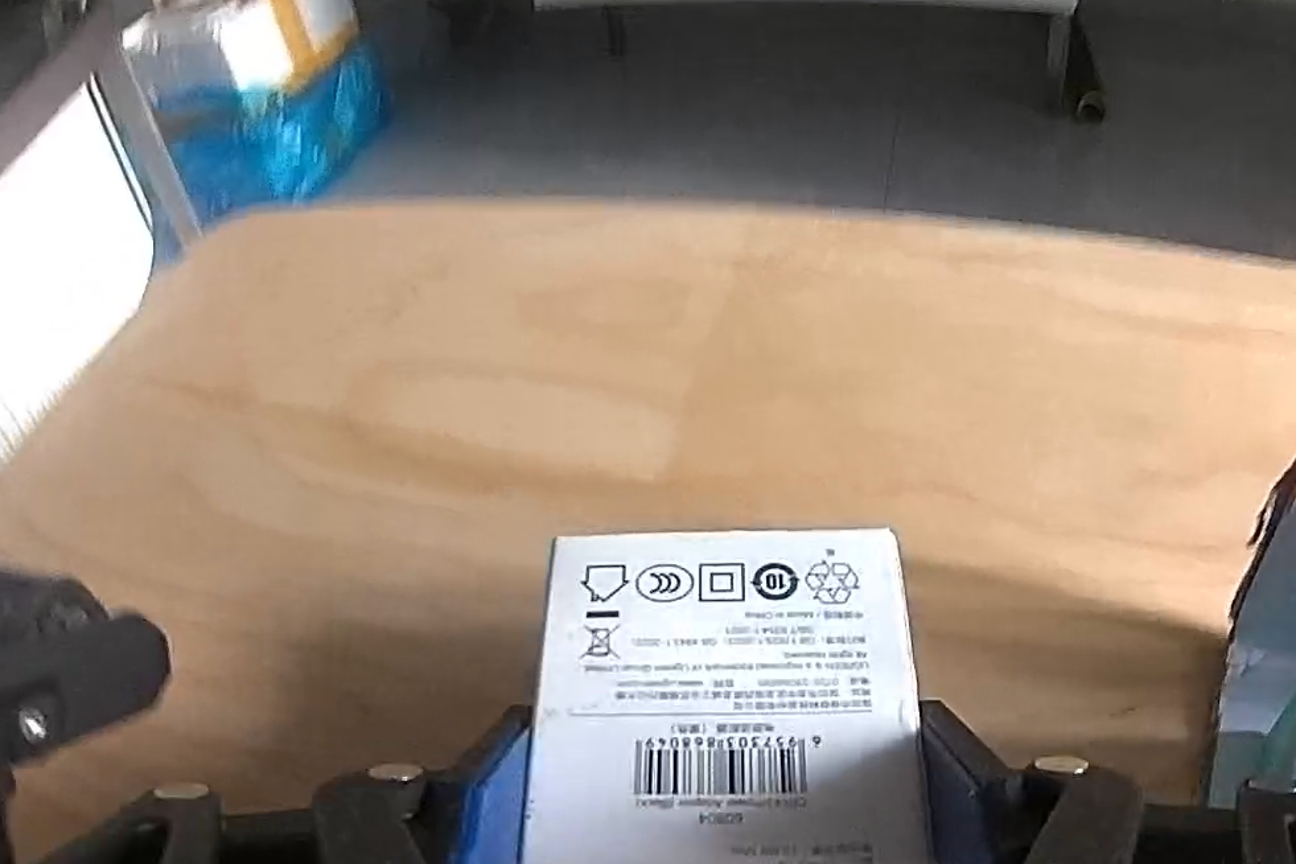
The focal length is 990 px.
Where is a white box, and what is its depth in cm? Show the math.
Location: (724, 825)
Edge pixels: (531, 767), (920, 762)
Size in pixels = sqrt((920 - 531)^2 + (767 - 762)^2) = 389 px
Physical size: about 4.9 cm
Depth = focal length * physical size / size in pixels = 990 * 4.9 / 389 = 12.5 cm
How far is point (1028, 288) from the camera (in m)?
0.256
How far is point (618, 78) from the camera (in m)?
1.204
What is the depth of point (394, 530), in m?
0.222
